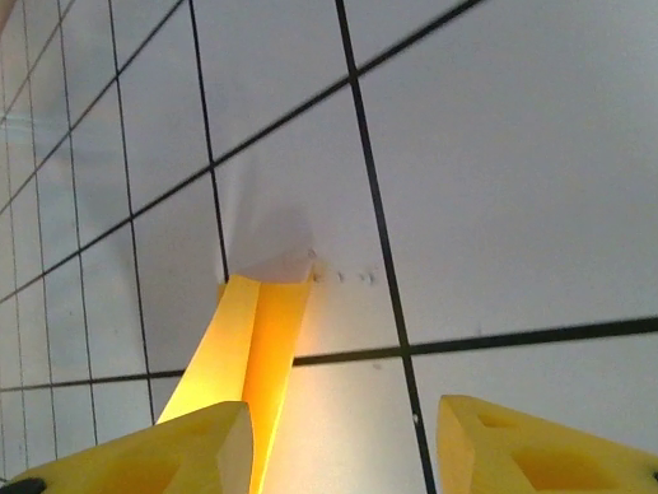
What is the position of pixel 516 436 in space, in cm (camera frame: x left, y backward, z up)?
(-2.7, -7.3, -2.7)

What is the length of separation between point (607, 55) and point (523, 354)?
0.081 meters

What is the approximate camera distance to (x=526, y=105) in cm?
13.8

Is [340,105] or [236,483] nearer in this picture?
[236,483]

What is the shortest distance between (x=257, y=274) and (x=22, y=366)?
0.420 metres

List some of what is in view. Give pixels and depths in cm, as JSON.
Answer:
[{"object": "paper", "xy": [257, 336], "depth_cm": 20.5}]

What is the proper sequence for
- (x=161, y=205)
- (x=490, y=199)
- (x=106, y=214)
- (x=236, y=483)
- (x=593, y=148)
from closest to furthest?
(x=236, y=483) < (x=593, y=148) < (x=490, y=199) < (x=161, y=205) < (x=106, y=214)

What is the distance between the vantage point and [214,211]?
0.252 metres

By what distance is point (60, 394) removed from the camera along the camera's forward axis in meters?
0.430

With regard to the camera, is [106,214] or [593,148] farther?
[106,214]

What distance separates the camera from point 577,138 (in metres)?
0.129

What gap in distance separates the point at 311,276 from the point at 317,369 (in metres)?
0.037

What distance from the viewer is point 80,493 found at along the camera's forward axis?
0.063 meters

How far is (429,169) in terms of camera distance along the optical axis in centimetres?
16.1

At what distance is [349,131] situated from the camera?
0.611ft

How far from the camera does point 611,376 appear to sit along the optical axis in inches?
4.89

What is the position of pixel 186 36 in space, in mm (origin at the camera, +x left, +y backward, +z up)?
(77, -270, 114)
